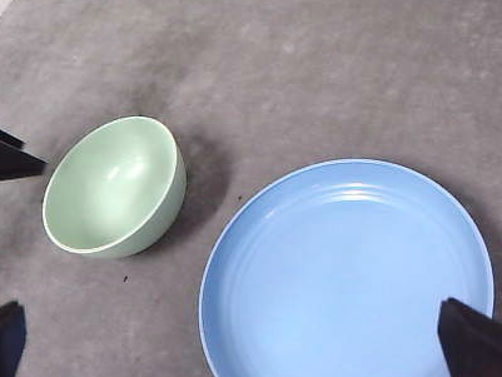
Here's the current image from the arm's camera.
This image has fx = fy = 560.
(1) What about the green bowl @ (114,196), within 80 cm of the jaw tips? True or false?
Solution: true
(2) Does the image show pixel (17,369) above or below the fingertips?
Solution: below
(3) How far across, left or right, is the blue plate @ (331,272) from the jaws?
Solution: 7.2 cm right
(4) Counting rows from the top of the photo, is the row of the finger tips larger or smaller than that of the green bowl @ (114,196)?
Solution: larger
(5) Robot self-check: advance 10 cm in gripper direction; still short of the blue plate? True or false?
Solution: true
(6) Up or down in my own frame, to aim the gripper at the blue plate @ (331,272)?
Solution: down
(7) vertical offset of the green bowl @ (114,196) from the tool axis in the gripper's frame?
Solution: 13.5 cm down
